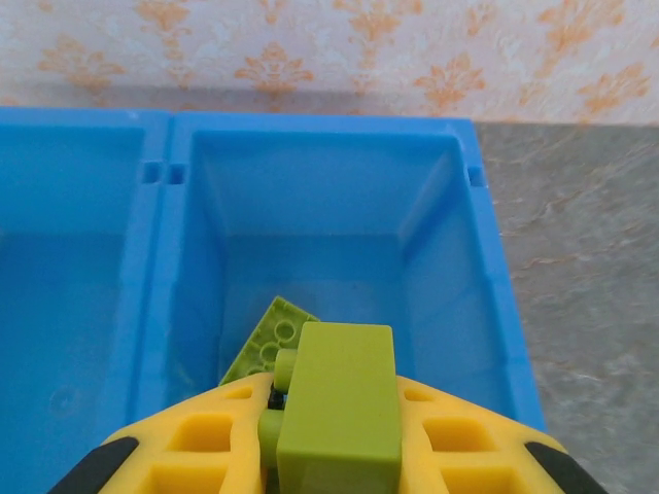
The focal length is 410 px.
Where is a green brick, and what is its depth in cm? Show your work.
Position in the image: (340, 437)
Edge pixels: (285, 408), (399, 408)
Size in pixels = 399 − 285 = 114 px
Real size ≈ 1.9 cm
Distance = focal length × real size / size in pixels = 410 × 1.9 / 114 = 6.8 cm
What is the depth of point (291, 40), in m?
0.286
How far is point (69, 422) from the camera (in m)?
0.233
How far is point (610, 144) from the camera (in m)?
0.365
